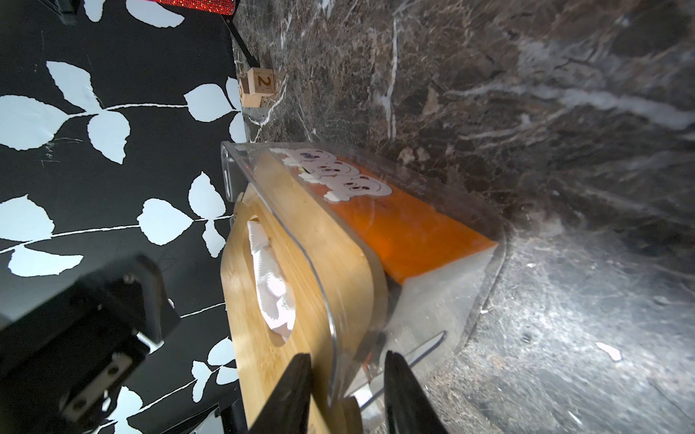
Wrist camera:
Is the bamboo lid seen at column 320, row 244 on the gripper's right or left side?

Looks like left.

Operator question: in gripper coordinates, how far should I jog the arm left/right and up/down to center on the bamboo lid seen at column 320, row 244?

Move 11 mm to the left and 36 mm up.

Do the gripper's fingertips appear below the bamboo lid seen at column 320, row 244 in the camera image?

Yes.

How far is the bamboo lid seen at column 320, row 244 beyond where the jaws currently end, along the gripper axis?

Something like 22 mm.

